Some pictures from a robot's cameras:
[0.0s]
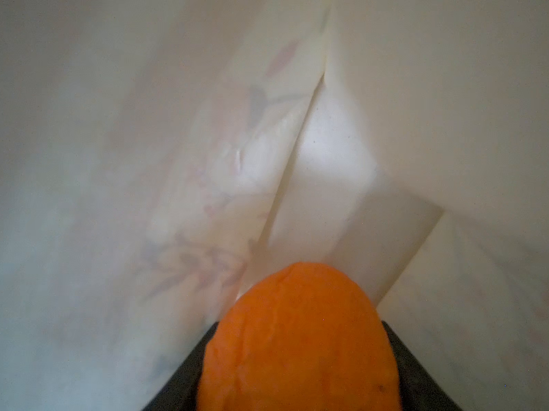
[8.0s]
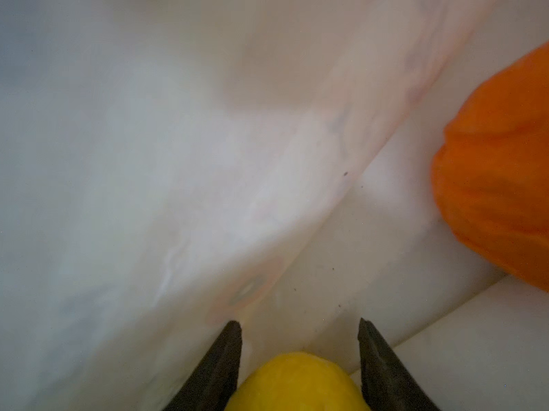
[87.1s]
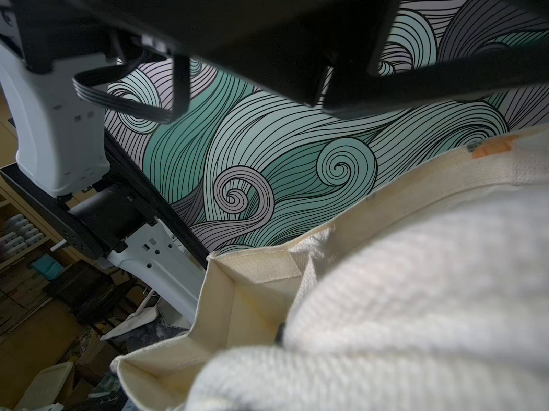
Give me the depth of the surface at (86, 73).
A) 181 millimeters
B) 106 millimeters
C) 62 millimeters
A) 181 millimeters
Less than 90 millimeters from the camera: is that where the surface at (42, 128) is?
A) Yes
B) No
B) No
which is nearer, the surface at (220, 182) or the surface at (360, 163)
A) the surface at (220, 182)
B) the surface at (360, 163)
B) the surface at (360, 163)
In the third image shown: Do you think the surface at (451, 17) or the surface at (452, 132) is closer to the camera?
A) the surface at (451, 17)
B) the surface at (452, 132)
A) the surface at (451, 17)
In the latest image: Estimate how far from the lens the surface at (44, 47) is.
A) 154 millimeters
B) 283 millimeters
A) 154 millimeters
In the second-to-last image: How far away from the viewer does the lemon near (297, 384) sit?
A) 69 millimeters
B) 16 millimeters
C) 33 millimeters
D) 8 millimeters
A) 69 millimeters
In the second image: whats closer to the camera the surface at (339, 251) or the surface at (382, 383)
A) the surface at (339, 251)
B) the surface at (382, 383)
B) the surface at (382, 383)
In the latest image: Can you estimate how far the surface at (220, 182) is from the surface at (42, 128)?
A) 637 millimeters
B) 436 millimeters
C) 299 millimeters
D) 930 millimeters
B) 436 millimeters
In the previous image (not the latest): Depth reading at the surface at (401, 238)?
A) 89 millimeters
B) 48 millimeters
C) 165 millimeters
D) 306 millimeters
A) 89 millimeters
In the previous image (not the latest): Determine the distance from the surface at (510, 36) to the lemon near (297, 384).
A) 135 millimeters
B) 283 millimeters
A) 135 millimeters
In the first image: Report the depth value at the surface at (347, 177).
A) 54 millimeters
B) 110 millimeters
B) 110 millimeters
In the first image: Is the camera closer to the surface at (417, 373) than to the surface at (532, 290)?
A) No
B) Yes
B) Yes
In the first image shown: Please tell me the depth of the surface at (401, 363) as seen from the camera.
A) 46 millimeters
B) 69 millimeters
B) 69 millimeters
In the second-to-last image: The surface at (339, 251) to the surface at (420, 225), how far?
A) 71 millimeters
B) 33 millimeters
B) 33 millimeters
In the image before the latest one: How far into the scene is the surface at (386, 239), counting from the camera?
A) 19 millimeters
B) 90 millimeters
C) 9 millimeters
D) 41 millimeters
B) 90 millimeters
